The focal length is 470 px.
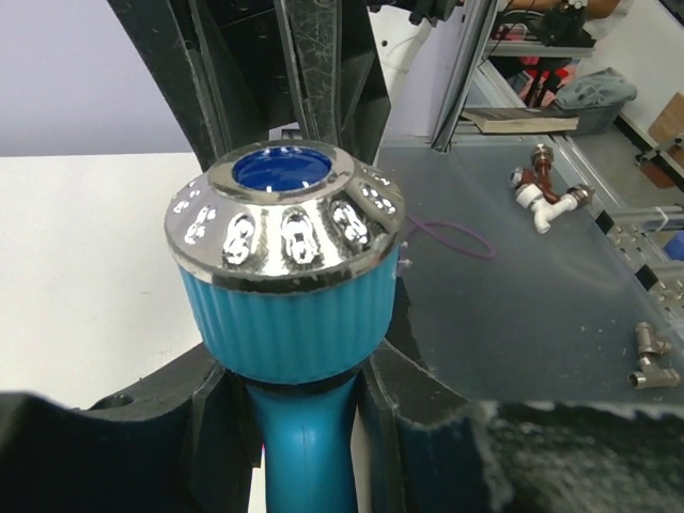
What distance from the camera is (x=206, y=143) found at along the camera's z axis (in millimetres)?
154

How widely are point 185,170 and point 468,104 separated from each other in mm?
665

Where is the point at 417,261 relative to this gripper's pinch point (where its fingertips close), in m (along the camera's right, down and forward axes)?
(0.121, -0.011, 0.540)

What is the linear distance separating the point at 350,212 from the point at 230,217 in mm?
17

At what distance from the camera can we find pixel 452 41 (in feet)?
2.51

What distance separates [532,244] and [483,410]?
0.77 meters

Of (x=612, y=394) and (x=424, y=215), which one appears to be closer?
(x=612, y=394)

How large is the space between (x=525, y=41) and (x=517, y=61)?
0.08 m

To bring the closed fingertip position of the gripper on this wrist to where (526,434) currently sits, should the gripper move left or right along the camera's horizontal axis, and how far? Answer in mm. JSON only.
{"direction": "right", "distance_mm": 24}

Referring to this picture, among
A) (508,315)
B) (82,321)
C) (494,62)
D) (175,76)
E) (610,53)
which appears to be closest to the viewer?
(175,76)

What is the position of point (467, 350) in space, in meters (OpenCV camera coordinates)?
(0.159, 0.119, 0.597)

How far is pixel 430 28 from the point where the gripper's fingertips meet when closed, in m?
0.45

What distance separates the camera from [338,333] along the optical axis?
74 mm

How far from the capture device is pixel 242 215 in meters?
0.06

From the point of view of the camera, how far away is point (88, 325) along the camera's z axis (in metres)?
0.55

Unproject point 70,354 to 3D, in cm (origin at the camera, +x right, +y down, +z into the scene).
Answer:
(-31.8, 11.4, 52.3)

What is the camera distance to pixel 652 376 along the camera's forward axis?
584 millimetres

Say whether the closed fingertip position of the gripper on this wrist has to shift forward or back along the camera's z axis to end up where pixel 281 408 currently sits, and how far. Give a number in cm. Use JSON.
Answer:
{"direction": "back", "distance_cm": 6.4}

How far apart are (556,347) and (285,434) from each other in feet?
2.01

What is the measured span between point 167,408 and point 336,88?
112 millimetres

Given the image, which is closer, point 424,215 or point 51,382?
point 51,382

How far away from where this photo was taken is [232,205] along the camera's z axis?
0.214 ft

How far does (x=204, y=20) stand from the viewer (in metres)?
0.16

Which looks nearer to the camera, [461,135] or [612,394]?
[612,394]

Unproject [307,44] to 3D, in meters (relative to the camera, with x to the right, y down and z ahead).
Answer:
(-0.011, -0.065, 0.143)

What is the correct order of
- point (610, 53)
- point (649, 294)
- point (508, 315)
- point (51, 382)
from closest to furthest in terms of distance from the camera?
1. point (51, 382)
2. point (508, 315)
3. point (649, 294)
4. point (610, 53)

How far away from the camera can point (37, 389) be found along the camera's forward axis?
1.615 feet
